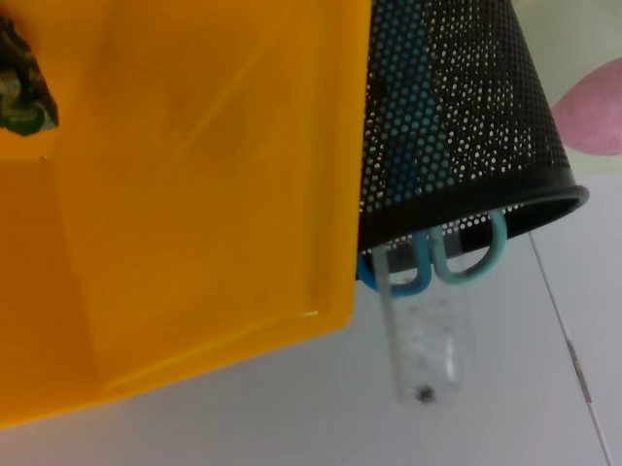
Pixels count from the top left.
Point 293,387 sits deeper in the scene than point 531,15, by 9.5 centimeters.
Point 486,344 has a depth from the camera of 41.1 centimeters.
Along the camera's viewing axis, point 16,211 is 26.9 centimeters out.
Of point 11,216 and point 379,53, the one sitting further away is point 11,216.
